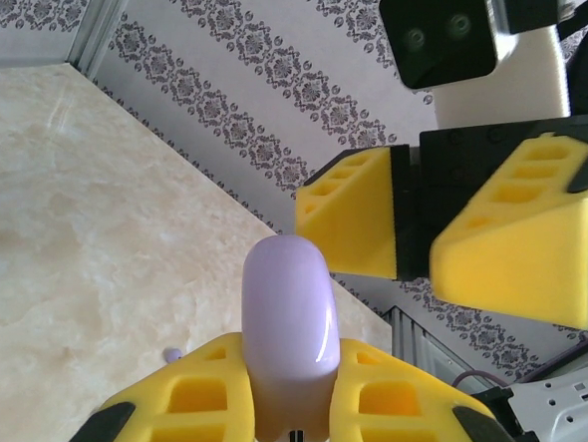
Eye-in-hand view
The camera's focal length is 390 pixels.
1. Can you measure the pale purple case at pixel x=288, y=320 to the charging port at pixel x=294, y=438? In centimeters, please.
2.3 cm.
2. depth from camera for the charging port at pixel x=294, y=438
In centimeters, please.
7.6 cm.
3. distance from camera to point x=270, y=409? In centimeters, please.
7.4 cm.
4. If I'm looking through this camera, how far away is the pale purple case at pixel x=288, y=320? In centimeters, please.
7.5 cm.
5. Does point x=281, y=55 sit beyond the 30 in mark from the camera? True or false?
False.
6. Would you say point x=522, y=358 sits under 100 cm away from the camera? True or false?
True.
